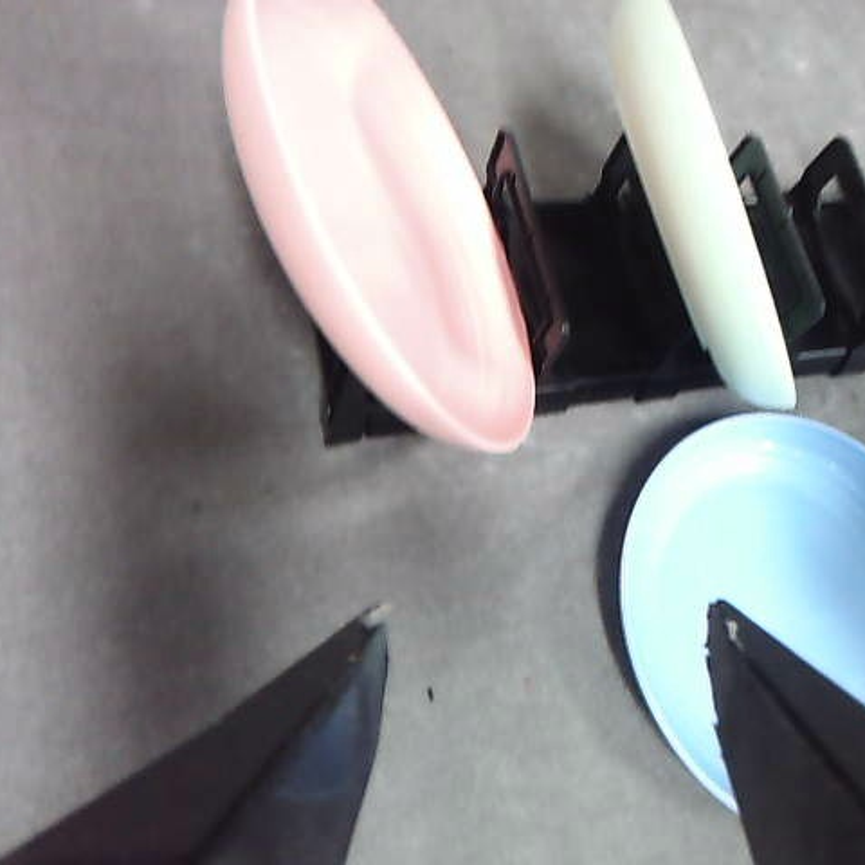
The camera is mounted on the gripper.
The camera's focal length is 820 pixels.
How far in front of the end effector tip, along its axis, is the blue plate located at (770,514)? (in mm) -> Roughly 285 millimeters.
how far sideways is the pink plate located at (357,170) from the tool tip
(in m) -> I'd say 0.08 meters to the left.
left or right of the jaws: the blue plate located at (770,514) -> Right for the blue plate located at (770,514).
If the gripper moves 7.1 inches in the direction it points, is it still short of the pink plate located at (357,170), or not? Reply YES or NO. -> YES
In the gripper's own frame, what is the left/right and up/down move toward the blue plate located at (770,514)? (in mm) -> Shift 116 millimeters to the right and 121 millimeters down.
